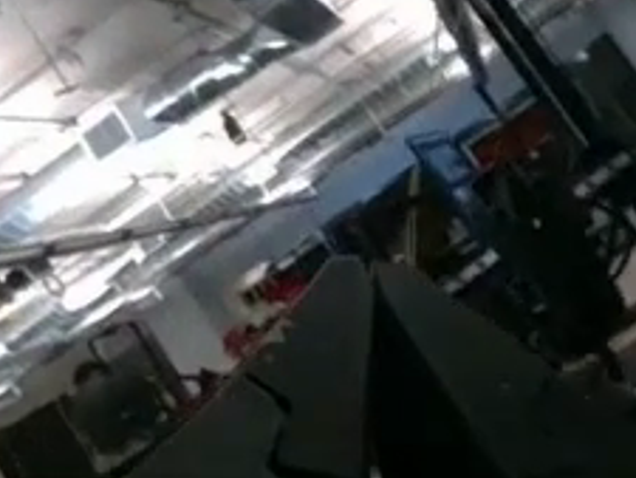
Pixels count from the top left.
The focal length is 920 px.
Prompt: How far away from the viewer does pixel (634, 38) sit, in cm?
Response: 435 cm.

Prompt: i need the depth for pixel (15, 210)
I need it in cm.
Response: 472 cm.

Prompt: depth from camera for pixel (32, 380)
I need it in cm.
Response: 480 cm.

